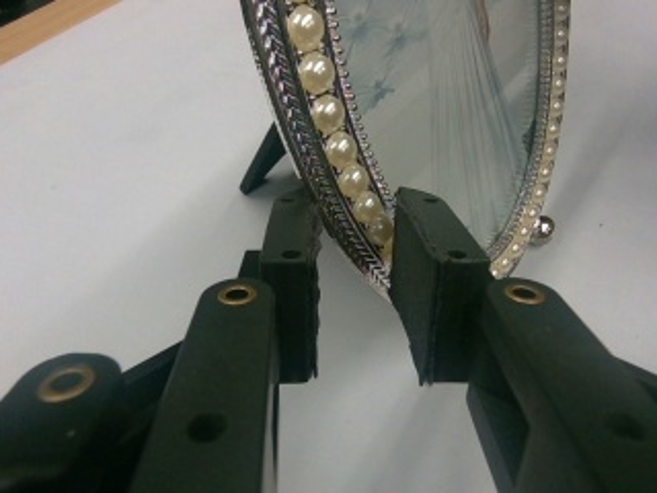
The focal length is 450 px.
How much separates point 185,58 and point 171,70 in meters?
0.015

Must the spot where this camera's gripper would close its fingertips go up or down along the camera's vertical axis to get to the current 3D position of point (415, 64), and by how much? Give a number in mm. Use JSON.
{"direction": "up", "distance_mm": 41}

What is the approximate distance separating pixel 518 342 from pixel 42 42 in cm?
41.3

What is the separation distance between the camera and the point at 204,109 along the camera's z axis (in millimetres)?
253

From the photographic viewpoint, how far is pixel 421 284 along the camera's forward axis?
0.277 ft

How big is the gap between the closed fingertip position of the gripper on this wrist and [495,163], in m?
0.065

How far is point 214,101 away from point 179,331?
0.146m

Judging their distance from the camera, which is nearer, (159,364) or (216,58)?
(159,364)

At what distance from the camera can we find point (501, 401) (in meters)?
0.076

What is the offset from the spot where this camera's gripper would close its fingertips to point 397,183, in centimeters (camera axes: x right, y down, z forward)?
(1.3, -1.1, 0.6)

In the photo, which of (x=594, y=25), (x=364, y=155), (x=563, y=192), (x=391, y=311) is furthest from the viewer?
(x=594, y=25)

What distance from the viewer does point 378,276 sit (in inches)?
4.11

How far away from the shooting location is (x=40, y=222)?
209 mm

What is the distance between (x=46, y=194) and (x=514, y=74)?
217 mm

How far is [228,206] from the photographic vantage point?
0.684ft

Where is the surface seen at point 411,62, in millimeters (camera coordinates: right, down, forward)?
(21, -45, 110)

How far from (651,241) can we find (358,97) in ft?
0.508

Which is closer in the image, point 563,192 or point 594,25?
point 563,192

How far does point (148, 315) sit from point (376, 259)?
0.372 feet

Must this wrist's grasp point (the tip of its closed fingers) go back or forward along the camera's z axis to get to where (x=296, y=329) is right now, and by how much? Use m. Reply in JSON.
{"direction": "back", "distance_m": 0.026}

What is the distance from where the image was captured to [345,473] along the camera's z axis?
139 millimetres

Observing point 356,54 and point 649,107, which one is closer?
point 356,54

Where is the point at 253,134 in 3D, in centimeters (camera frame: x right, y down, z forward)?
(-4.0, -6.0, 23.8)

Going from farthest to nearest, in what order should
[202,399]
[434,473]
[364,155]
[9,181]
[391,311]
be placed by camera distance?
[9,181]
[391,311]
[434,473]
[364,155]
[202,399]

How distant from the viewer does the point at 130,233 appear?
20.2 centimetres

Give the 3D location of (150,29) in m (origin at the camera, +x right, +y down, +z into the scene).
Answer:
(-0.125, -0.153, 0.312)

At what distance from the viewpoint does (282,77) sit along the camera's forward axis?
89 millimetres
